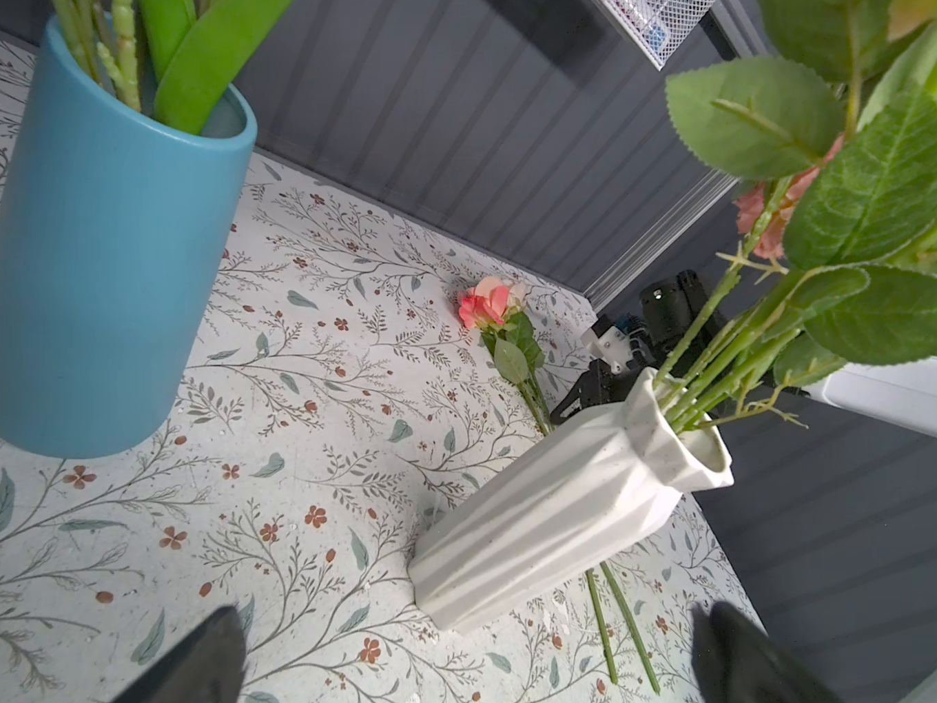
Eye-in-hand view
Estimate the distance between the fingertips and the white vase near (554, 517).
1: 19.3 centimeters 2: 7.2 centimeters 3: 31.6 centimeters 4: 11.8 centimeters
1: 19.3 centimeters
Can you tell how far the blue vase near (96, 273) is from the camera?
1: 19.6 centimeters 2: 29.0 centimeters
1: 19.6 centimeters
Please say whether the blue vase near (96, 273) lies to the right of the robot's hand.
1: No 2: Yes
1: No
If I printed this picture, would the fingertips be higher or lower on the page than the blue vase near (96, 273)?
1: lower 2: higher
1: lower
